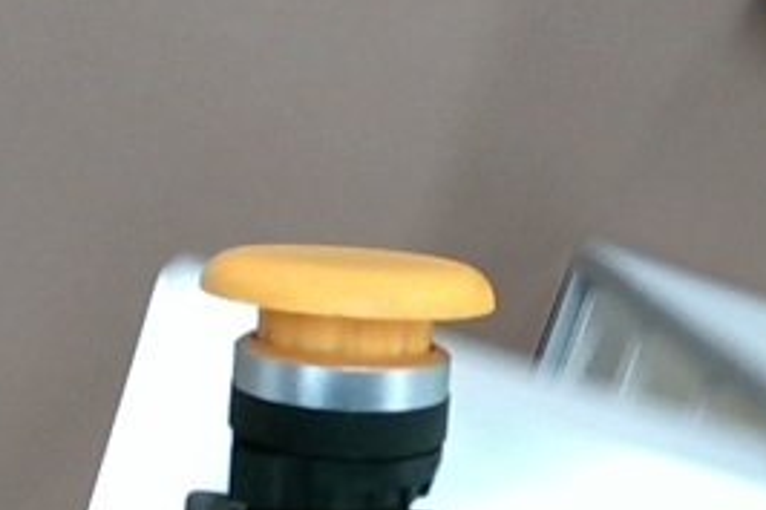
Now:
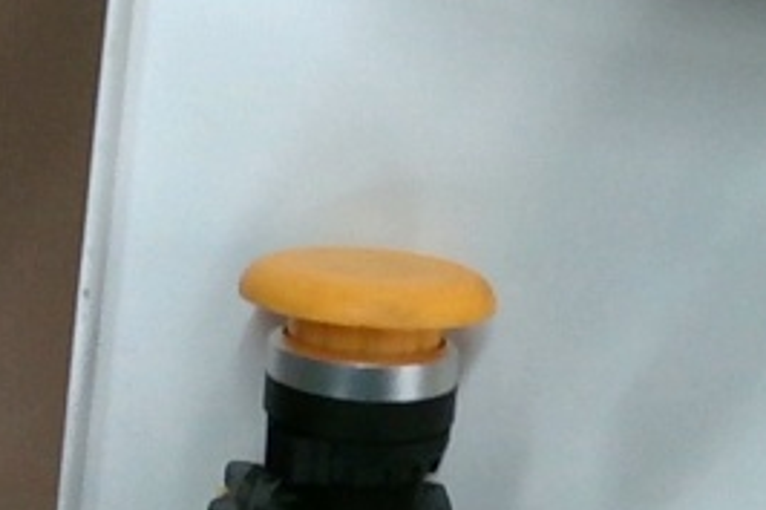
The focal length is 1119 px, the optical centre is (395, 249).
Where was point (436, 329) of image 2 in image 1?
moved
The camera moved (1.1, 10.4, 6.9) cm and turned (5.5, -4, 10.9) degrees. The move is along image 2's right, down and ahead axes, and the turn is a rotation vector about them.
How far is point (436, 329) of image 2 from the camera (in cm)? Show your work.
In image 1: it moved, so can't triangulate
Depth: about 18.7 cm
